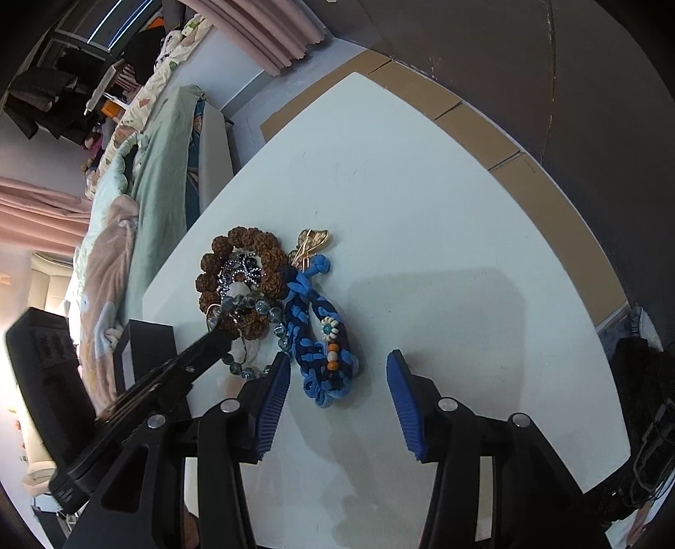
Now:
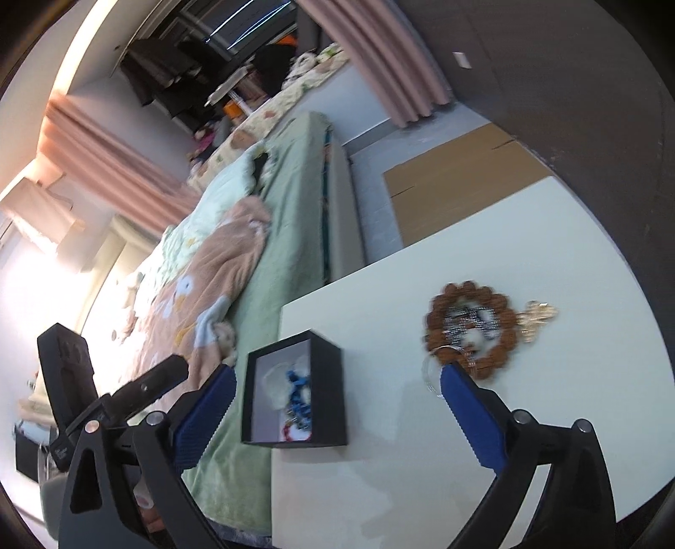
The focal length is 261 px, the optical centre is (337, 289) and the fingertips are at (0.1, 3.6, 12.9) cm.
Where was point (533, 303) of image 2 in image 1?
[303, 233]
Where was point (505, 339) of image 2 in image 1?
[266, 286]
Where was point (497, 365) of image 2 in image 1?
[264, 319]
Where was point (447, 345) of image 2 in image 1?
[216, 304]
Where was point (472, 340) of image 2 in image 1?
[237, 294]
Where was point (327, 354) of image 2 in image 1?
[152, 337]
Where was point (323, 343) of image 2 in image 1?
[149, 327]
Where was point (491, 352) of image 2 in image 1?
[255, 305]
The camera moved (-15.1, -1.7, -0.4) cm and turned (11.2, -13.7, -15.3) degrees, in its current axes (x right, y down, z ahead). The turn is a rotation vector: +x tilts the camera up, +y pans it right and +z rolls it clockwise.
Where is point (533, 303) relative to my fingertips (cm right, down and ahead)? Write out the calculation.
In image 1: (303, 233)
Lens distortion: too large to triangulate
Estimated depth ~ 18.8 cm
Right of the camera ~ 18.0 cm
Down from the camera ~ 1.4 cm
From the fingertips = (right, down, depth) - fingertips = (18.0, 1.4, 18.8) - (0.1, 3.6, 12.9) = (17.9, -2.2, 5.9) cm
Between the fingers? no
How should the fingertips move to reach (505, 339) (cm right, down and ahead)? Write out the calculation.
In image 1: (266, 286)
Lens distortion: too large to triangulate
Estimated depth ~ 18.4 cm
Right of the camera ~ 14.3 cm
Down from the camera ~ 4.3 cm
From the fingertips = (right, down, depth) - fingertips = (14.3, 4.3, 18.4) - (0.1, 3.6, 12.9) = (14.2, 0.7, 5.5) cm
Between the fingers? no
